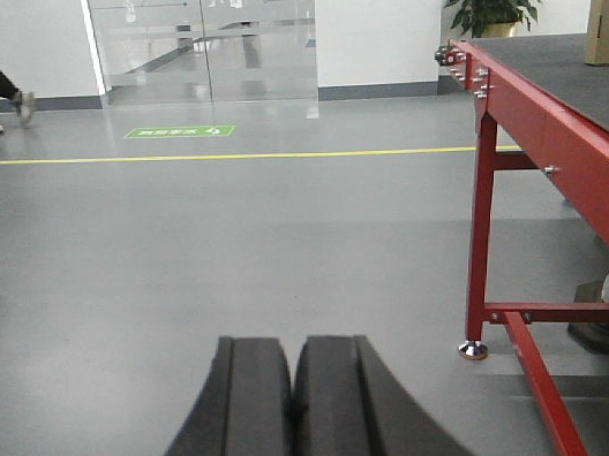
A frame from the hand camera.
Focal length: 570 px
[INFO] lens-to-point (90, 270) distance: 2.19 m
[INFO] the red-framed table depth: 0.84 m
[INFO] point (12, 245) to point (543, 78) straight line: 2.17 m
